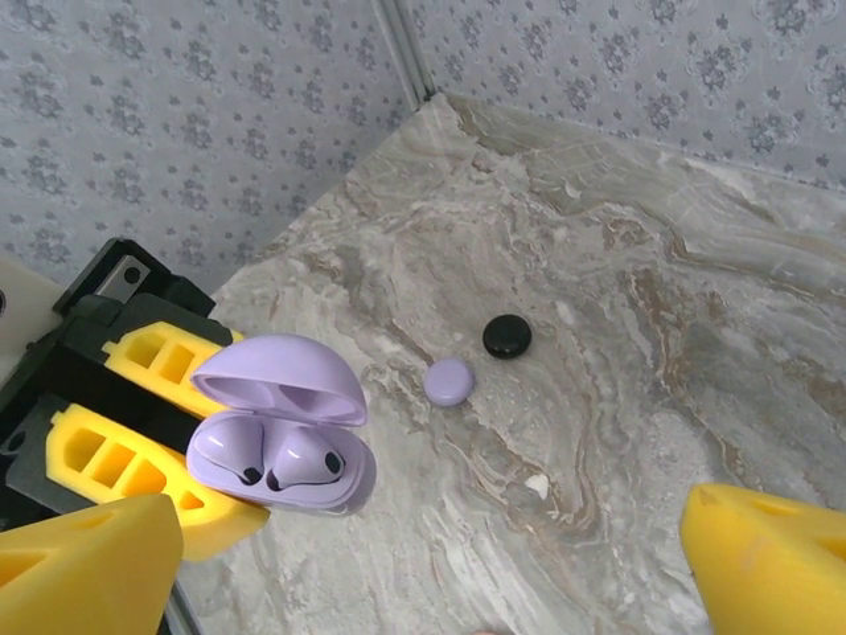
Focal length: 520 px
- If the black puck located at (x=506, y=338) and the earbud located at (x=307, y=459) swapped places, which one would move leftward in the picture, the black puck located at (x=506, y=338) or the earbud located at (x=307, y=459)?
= the black puck
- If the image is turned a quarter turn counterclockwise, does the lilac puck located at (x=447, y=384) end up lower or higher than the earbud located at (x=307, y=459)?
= higher
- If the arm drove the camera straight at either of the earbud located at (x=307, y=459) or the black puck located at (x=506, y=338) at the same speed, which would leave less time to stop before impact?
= the earbud
